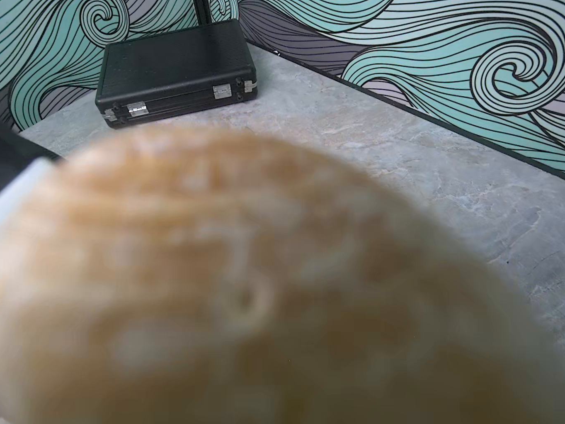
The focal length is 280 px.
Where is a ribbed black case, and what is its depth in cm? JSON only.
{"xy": [169, 74], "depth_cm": 54.0}
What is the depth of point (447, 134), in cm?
48.1
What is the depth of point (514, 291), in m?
0.336
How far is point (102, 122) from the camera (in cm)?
58.2
